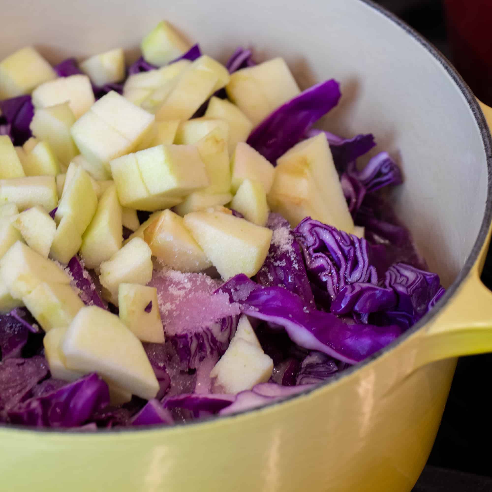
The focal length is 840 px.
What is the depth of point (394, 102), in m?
0.375
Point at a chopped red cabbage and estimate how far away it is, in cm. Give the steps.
Location: (308, 321)
Endpoints: (221, 287), (378, 349)
Span in the image = sqrt((378 - 221)**2 + (349 - 287)**2) = 169 px
Physical span ~ 6.2 cm
Distance = focal length * physical span / span in the image = 840 * 6.2 / 169 = 30.8 cm
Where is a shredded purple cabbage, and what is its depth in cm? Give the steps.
Location: (293, 120)
Endpoints: (256, 149), (338, 83)
Span in the image = sqrt((338 - 256)**2 + (149 - 83)**2) = 105 px
Physical span ~ 5.0 cm
Distance = focal length * physical span / span in the image = 840 * 5.0 / 105 = 40.0 cm
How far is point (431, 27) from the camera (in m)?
0.490
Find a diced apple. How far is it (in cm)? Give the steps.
Location: (321, 178)
Endpoints: (300, 142), (351, 232)
Span in the image = sqrt((351 - 300)**2 + (232 - 142)**2) = 103 px
Physical span ~ 4.5 cm
Distance = focal length * physical span / span in the image = 840 * 4.5 / 103 = 36.7 cm
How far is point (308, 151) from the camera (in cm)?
36.7
